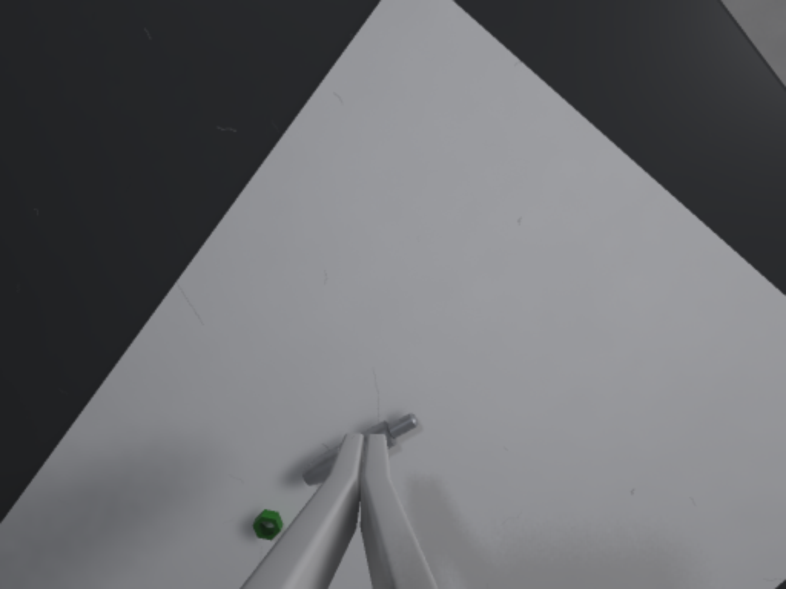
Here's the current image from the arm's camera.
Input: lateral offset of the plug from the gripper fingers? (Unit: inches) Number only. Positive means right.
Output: -0.7
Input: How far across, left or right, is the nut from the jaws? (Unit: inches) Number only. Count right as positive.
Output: -1.7
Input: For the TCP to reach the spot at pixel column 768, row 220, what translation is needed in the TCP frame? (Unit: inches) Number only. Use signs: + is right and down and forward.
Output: (+5.2, -2.3, +2.3)
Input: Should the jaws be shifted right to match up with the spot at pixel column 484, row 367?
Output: Yes.
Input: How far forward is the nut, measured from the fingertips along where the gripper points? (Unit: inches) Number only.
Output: 2.1
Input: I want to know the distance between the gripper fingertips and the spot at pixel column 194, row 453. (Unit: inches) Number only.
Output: 3.7
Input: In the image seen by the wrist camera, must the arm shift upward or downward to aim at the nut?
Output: down
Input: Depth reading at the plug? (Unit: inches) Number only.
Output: 8.3
